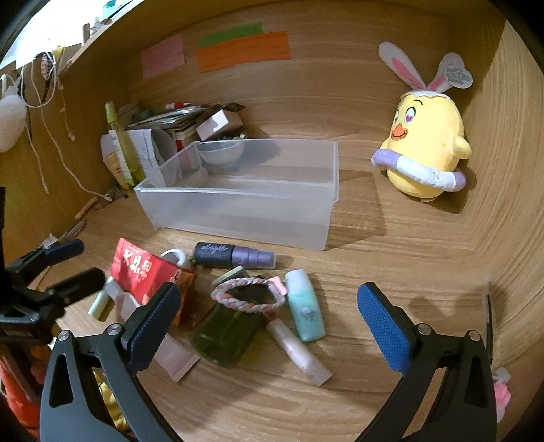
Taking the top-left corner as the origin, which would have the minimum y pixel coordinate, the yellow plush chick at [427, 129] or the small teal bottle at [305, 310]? The yellow plush chick.
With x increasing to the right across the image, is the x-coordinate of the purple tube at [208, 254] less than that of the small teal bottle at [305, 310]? Yes.
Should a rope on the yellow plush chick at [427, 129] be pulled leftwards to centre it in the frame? Yes.
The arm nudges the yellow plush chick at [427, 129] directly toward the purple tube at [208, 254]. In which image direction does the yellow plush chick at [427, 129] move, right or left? Left.
